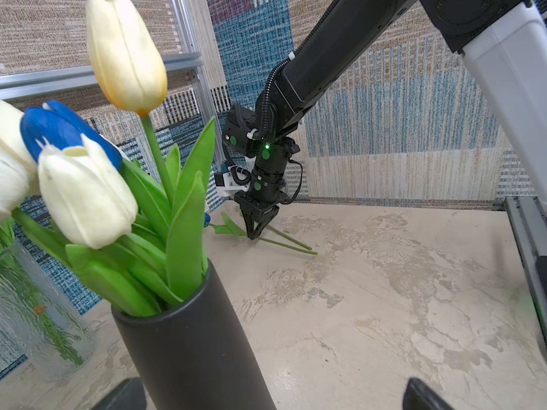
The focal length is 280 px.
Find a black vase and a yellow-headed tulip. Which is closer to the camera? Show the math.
Black vase: pixel (192, 354), depth ~ 17.9 cm
Yellow-headed tulip: pixel (126, 61), depth ~ 12.2 cm
Depths: 12.2 < 17.9
Closer: yellow-headed tulip
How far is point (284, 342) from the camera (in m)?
0.393
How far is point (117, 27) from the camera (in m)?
0.119
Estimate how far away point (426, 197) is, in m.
0.653
